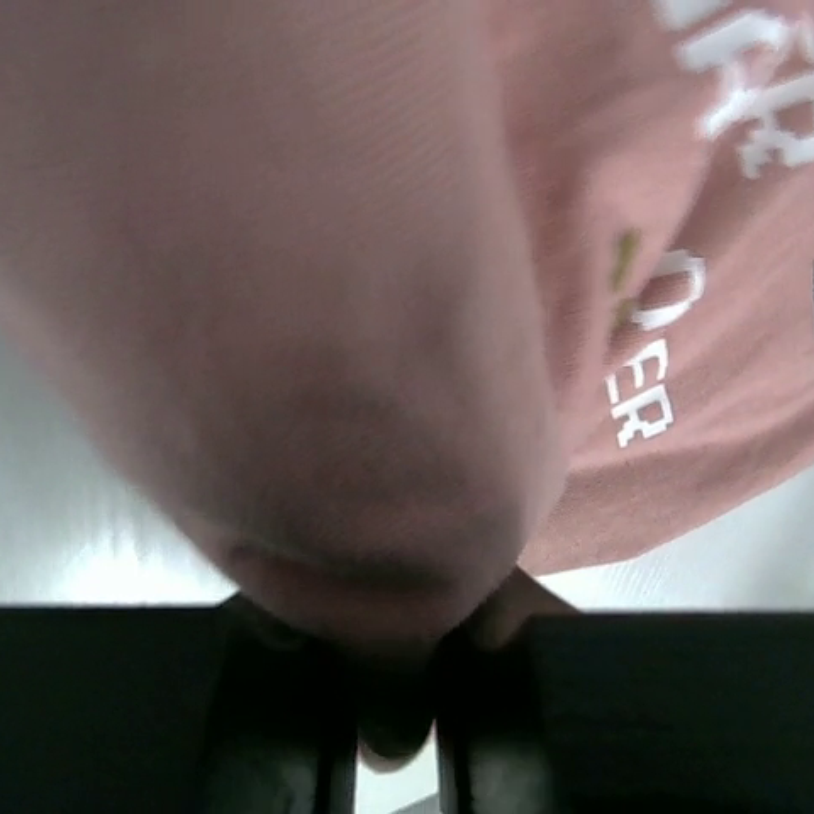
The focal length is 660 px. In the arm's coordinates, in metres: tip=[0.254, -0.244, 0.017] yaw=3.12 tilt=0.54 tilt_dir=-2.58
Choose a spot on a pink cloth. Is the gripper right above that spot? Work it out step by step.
Pink cloth: pixel (365, 255)
Spot straight below the gripper: (383, 471)
Gap right in the image: about -0.004 m
Gap up in the image: about 0.056 m
Image right, in the arm's axes = (cos(yaw), sin(yaw)) = (cos(3.12), sin(3.12)) = (-1.000, 0.022)
Image up, in the arm's axes = (-sin(yaw), cos(yaw)) = (-0.022, -1.000)
Move = gap right * image right + gap up * image up = -0.004 * (-1.000, 0.022) + 0.056 * (-0.022, -1.000) = (0.003, -0.056) m
Target = tip + move = (0.254, -0.244) + (0.003, -0.056) = (0.257, -0.300) m
Length of the move = sqrt(0.003^2 + (-0.056)^2) = 0.056 m
Lined up (within 0.02 m)? 0.056 >= 0.02, so no
